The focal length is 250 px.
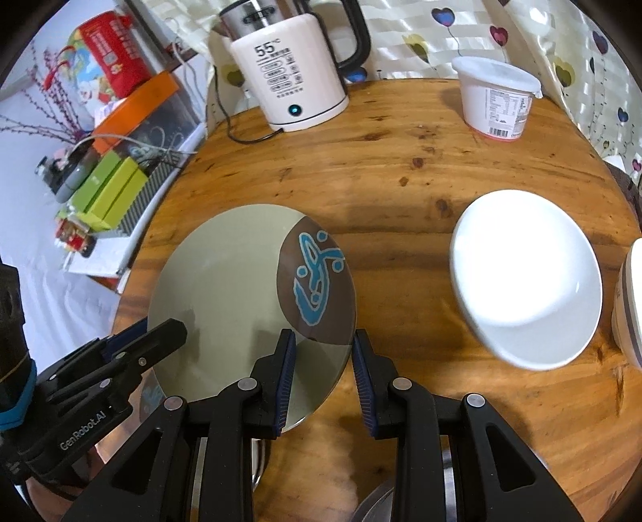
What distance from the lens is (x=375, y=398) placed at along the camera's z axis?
7.3 centimetres

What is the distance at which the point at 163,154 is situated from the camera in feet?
1.485

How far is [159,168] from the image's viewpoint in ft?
1.382

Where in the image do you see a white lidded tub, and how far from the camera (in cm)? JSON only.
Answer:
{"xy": [498, 96], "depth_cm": 16.3}

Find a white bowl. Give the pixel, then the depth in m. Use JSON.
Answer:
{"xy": [526, 277], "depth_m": 0.124}

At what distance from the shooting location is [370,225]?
0.704 ft

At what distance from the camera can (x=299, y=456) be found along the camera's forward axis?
145mm

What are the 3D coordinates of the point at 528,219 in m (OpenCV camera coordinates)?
(0.135, -0.034, 0.115)

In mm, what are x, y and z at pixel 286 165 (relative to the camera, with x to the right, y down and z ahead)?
(-44, -139, 297)

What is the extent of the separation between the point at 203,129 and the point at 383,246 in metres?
0.621

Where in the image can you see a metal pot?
(381, 507)

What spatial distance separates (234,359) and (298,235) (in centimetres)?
8.5

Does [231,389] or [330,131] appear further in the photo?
[330,131]

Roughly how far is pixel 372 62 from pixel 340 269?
17.86 inches

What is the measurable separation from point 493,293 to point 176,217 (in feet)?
1.336

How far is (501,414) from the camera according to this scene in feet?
0.373

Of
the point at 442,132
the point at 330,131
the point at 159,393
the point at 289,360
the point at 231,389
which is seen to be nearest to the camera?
the point at 231,389

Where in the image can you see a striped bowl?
(628,309)

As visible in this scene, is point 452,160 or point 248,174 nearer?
point 452,160

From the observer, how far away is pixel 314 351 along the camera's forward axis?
0.121 meters

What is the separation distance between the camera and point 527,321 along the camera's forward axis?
0.416ft
